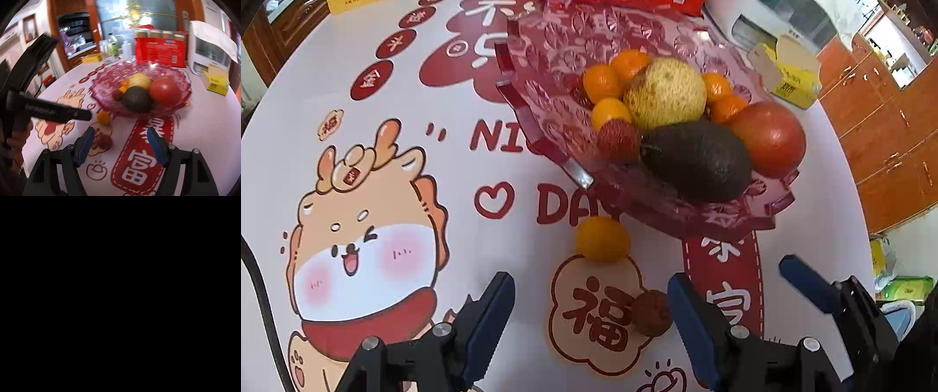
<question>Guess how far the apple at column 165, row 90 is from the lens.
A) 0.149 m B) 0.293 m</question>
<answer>A</answer>
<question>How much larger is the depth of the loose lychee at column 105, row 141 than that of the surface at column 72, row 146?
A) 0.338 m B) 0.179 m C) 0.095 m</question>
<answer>C</answer>
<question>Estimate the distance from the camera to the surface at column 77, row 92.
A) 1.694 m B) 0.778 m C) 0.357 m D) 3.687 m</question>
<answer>C</answer>
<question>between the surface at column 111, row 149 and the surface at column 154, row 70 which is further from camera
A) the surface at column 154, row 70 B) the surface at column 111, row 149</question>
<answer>A</answer>
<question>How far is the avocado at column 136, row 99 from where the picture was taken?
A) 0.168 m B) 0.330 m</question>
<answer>A</answer>
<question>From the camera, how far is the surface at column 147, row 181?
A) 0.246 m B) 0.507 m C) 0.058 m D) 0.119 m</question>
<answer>D</answer>
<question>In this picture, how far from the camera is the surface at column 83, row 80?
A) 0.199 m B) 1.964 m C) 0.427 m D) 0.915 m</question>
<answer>C</answer>
